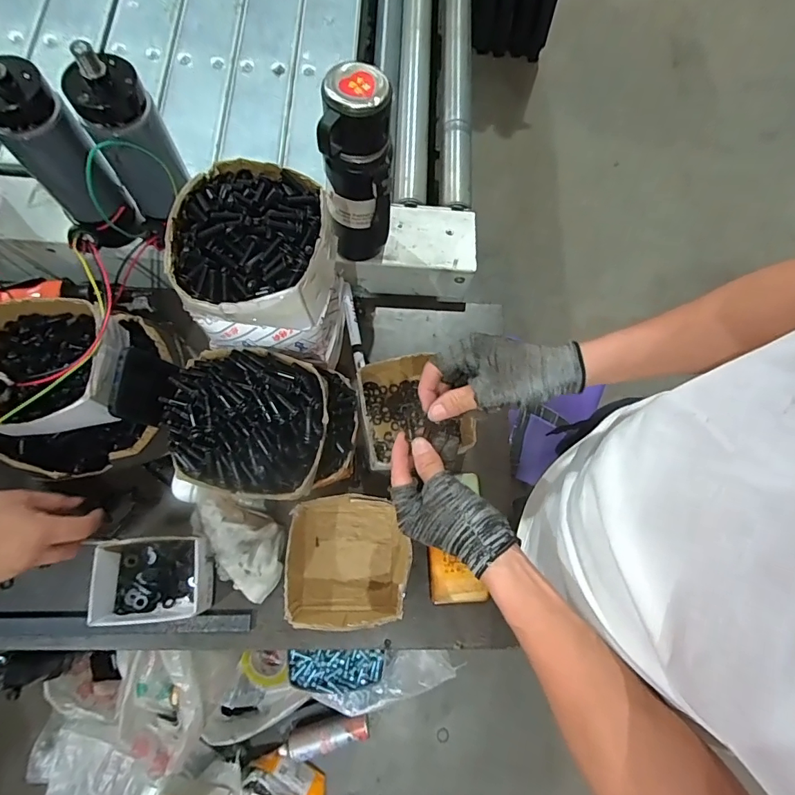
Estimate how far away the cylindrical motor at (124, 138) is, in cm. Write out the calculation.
Opposite edges: (74, 41), (173, 202)
Real size ≈ 20.7 cm
Size in the image = sqrt((173 - 74)^2 + (202 - 41)^2) = 189 px
Focal length ≈ 450 px
Distance from the camera = focal length * real size / size in the image = 450 * 20.7 / 189 = 49.3 cm
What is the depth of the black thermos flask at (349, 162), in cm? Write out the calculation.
Opposite edges: (354, 62), (354, 262)
Real size ≈ 23.2 cm
Size in the image = 262 - 62 = 200 px
Distance from the camera = focal length * real size / size in the image = 450 * 23.2 / 200 = 52.2 cm
